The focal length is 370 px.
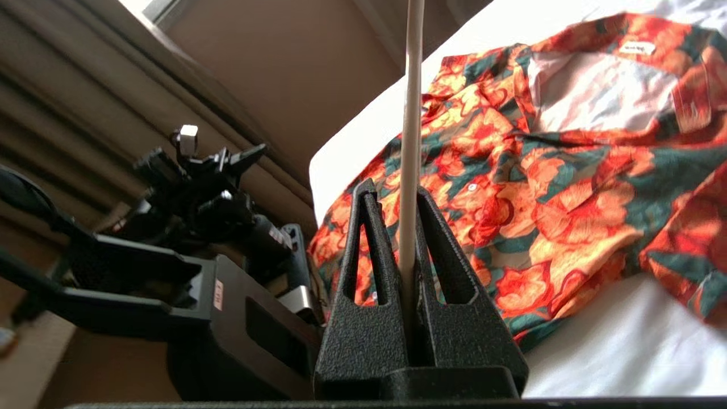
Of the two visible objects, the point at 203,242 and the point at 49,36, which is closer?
the point at 203,242

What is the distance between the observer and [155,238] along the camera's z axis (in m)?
0.659

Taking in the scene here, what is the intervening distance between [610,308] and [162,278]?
0.476 m

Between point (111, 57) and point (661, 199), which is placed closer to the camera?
point (661, 199)

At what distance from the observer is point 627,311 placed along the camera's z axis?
1.112 feet

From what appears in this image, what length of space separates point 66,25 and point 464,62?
4.409 feet

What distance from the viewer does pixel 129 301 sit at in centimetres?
33.3

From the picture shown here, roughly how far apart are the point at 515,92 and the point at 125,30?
1354 mm

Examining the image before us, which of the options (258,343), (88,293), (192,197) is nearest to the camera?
(88,293)

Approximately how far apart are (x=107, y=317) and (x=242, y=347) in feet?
0.426

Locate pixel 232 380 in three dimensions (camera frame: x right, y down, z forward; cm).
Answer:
(-13.9, 18.4, 38.0)

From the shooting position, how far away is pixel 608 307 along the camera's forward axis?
351 mm

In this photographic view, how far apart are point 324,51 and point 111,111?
2.771 ft

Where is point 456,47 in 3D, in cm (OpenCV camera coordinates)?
(21.2, -36.8, 85.1)

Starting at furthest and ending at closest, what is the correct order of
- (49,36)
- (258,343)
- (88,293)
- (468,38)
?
(49,36) > (468,38) > (258,343) > (88,293)

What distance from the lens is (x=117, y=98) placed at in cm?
135.3

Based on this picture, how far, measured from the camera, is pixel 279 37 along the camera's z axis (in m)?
1.421

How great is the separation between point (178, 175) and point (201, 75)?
932 millimetres

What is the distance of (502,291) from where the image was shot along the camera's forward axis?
1.367ft

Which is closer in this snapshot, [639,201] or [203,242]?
[639,201]

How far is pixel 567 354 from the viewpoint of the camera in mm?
348

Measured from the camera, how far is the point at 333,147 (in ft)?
2.920

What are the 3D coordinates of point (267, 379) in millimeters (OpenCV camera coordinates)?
(-108, 192, 401)
